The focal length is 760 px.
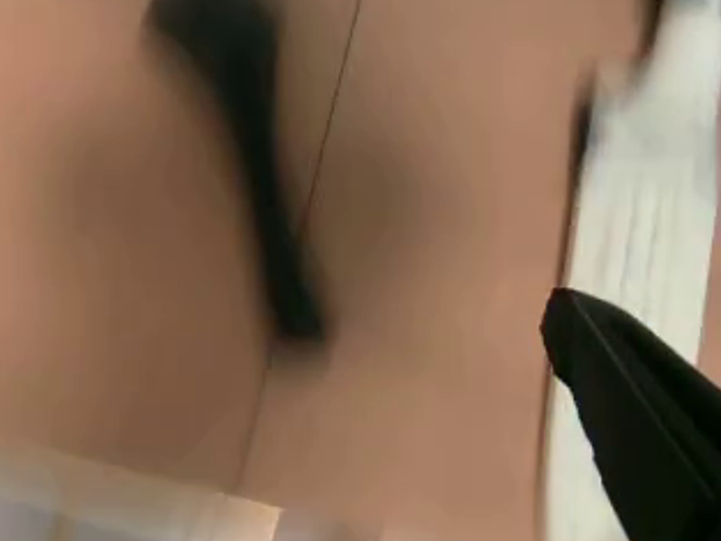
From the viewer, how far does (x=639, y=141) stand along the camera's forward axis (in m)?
0.296

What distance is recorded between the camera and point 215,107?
0.265m

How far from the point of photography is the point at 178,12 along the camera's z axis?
0.873 feet

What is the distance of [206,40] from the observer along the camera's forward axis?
26.5 centimetres

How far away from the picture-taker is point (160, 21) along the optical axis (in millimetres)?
264
